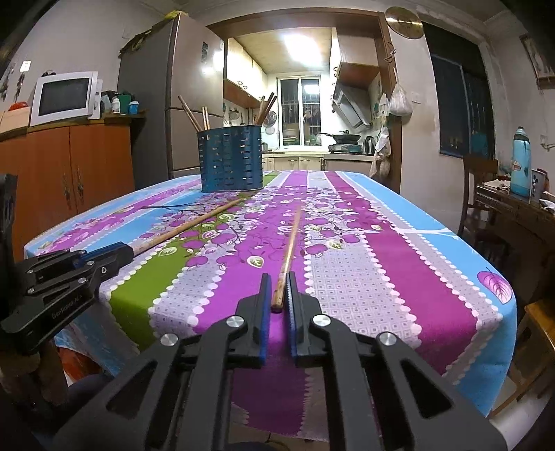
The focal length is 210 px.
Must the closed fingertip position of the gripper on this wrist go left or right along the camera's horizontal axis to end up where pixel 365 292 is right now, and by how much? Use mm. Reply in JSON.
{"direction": "right", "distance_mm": 54}

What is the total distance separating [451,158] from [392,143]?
0.546m

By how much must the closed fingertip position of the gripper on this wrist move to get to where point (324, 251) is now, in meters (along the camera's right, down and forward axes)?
(0.038, -0.017, 0.050)

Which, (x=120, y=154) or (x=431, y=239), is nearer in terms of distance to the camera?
(x=431, y=239)

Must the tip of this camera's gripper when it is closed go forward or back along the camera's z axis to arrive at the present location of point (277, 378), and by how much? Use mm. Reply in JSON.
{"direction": "back", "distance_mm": 36}

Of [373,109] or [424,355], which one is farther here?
[373,109]

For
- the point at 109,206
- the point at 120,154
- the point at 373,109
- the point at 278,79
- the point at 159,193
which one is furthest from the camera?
the point at 278,79

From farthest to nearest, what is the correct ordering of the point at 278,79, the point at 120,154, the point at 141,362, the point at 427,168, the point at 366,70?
the point at 278,79 > the point at 366,70 > the point at 427,168 > the point at 120,154 > the point at 141,362

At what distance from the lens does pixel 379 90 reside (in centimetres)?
151.7

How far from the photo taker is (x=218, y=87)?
4.018 ft

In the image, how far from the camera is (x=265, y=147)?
314.1cm

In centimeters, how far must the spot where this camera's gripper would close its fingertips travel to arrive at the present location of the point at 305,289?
1.6

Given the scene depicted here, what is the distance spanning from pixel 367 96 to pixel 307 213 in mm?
2416

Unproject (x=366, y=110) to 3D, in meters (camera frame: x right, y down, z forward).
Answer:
(0.983, -1.331, 1.961)

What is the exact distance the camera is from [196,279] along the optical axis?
0.143m

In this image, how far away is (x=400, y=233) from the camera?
206 millimetres

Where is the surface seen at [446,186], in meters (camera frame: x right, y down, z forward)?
(1.348, -0.348, 1.296)

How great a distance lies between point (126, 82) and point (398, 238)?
5.501 ft

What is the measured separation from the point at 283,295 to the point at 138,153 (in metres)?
1.325

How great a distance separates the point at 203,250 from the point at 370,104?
2493 mm

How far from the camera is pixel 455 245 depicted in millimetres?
170

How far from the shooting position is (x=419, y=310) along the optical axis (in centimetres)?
9.9

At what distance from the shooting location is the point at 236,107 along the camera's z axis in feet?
9.348

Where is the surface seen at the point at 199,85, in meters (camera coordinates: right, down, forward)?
(-0.490, -0.889, 1.025)

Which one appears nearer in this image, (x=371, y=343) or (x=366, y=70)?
(x=371, y=343)

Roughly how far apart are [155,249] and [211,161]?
0.951 feet

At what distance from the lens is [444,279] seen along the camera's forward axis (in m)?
0.123
